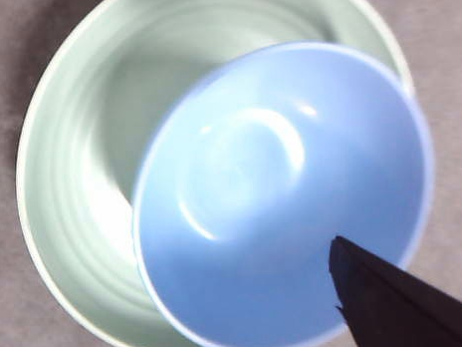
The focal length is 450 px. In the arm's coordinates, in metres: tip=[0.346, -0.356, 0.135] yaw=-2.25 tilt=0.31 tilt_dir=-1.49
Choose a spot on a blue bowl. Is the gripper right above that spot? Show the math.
Blue bowl: pixel (298, 147)
Going straight down, the gripper lands at: (137, 201)
Offset right in the image ~ 0.094 m
Offset up in the image ~ 0.010 m
Image right, in the arm's axes = (cos(yaw), sin(yaw)) = (cos(-2.25), sin(-2.25)) = (-0.628, -0.778)
Image up, in the arm's axes = (-sin(yaw), cos(yaw)) = (0.778, -0.628)
Move = offset right * image right + offset up * image up = 0.094 * (-0.628, -0.778) + 0.010 * (0.778, -0.628) = (-0.051, -0.079) m
Target = tip + move = (0.346, -0.356) + (-0.051, -0.079) = (0.295, -0.435) m
Distance to move = sqrt((-0.051)**2 + (-0.079)**2) = 0.094 m
Lined up (within 0.02 m)? 0.094 >= 0.02, so no
